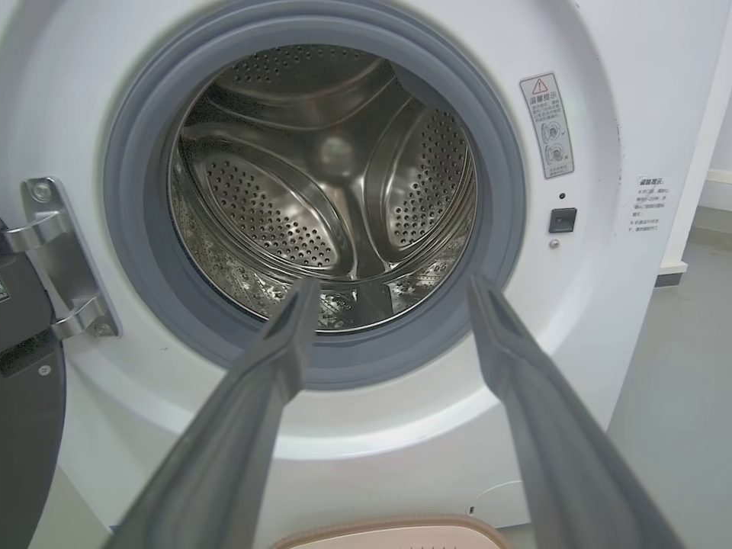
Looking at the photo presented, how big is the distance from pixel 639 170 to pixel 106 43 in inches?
15.54

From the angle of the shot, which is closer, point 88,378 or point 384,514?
point 88,378

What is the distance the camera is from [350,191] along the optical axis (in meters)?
0.693

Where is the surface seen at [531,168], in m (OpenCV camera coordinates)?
(0.135, -0.086, 0.293)

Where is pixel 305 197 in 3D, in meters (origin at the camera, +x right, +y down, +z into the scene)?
(-0.111, -0.141, 0.692)

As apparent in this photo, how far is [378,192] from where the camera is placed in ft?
2.282

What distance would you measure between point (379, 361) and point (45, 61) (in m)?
0.348

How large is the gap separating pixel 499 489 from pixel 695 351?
0.684 metres

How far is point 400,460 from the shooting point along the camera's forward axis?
1.393ft

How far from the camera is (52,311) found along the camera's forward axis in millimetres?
308

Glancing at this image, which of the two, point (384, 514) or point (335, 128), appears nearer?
point (384, 514)

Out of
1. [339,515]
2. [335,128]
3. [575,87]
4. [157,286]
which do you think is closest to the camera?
[575,87]

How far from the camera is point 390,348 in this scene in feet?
1.284

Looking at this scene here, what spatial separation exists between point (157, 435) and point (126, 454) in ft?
0.157

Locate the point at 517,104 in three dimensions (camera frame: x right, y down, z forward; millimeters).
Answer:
(113, -129, 268)

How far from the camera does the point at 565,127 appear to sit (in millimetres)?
277

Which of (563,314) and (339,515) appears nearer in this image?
(563,314)

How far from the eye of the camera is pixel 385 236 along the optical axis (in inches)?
29.20

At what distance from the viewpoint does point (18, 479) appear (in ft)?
0.946

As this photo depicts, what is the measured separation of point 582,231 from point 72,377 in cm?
47.5

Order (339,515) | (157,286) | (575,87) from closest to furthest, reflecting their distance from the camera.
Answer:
(575,87)
(157,286)
(339,515)

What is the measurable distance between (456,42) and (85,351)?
403 millimetres

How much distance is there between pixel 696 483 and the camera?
1.775ft
